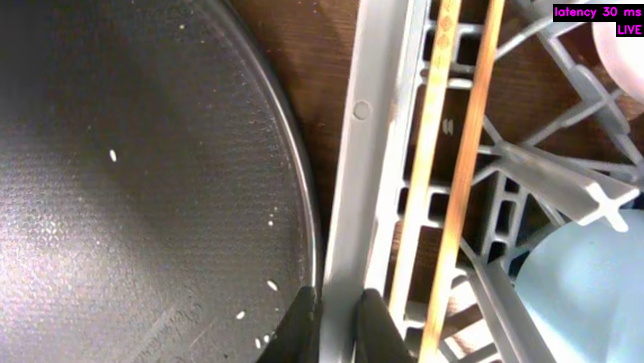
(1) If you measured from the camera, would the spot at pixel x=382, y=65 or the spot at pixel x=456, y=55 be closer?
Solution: spot at pixel x=382, y=65
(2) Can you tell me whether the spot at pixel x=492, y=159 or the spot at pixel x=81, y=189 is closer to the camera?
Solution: spot at pixel x=492, y=159
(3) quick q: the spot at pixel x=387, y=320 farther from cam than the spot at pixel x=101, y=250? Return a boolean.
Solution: false
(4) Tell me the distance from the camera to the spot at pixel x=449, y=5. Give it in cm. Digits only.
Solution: 13.3
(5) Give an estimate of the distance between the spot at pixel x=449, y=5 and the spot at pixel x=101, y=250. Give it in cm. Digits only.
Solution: 23.0
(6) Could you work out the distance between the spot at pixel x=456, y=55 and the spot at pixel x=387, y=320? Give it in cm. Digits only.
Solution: 12.3
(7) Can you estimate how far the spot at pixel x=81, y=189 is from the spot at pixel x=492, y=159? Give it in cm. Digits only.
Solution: 22.6
